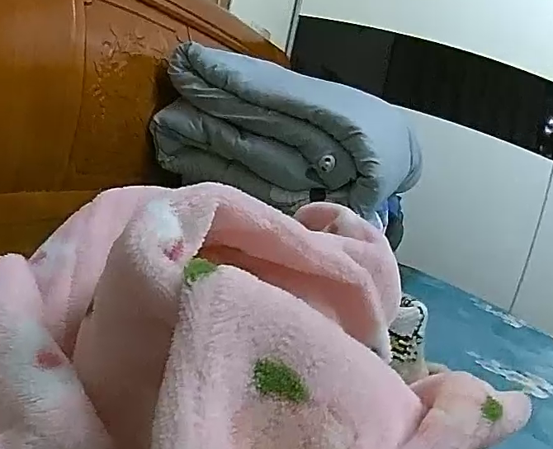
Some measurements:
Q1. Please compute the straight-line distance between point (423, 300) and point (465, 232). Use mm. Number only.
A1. 682

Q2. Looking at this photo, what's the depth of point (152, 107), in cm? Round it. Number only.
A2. 98

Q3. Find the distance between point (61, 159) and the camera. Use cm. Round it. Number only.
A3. 78

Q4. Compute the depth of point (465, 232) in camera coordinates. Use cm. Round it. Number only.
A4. 179

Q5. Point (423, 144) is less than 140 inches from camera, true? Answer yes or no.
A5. yes

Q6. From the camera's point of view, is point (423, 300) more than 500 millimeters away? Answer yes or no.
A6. yes

